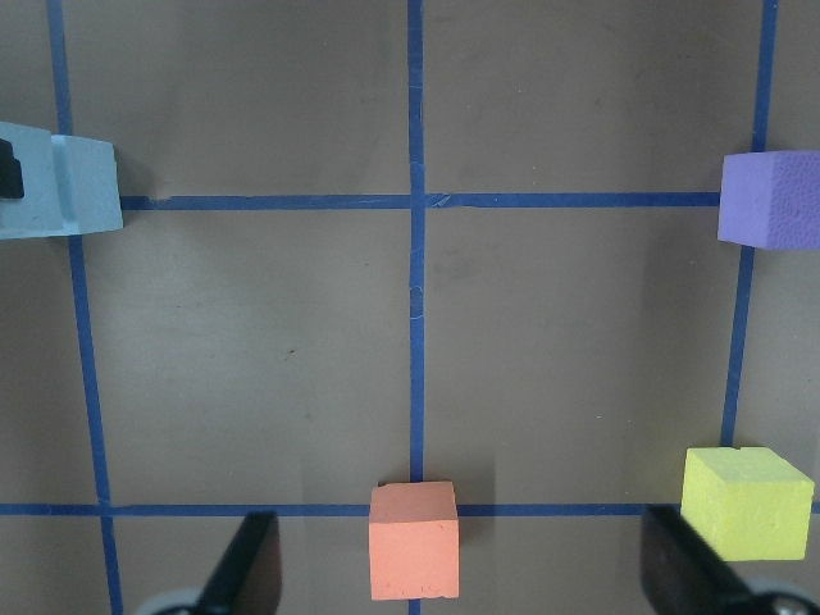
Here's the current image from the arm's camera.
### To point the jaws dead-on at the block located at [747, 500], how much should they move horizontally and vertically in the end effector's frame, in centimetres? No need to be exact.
Right 21 cm and down 9 cm

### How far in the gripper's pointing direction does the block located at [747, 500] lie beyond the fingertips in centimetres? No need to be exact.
About 23 cm

